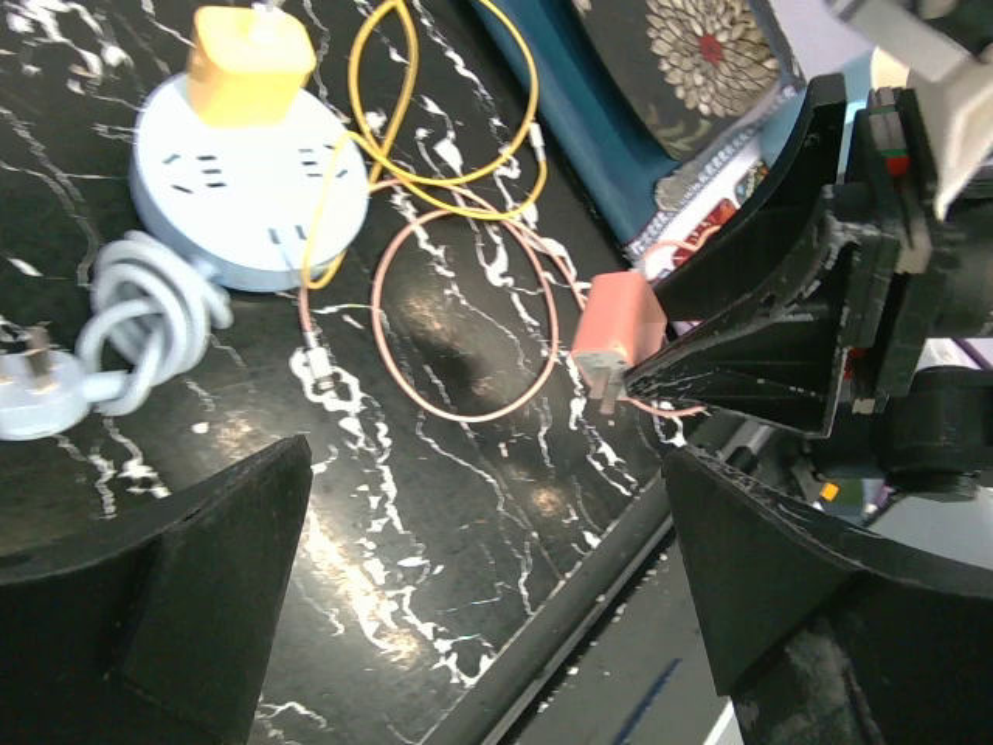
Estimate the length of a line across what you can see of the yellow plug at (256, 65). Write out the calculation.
Actual size ≈ 4.9 cm
Endpoints: (188, 65), (314, 65)
Size in pixels = 314 - 188 = 126 px
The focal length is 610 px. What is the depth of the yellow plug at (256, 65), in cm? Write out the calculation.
Distance from the camera = focal length * actual size / size in pixels = 610 * 4.9 / 126 = 23.7 cm
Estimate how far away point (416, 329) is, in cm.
33.9
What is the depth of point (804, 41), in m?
0.618
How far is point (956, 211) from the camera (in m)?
0.183
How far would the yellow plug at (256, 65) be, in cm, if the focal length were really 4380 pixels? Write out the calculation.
Distance from the camera = focal length * actual size / size in pixels = 4380 * 4.9 / 126 = 170.3 cm
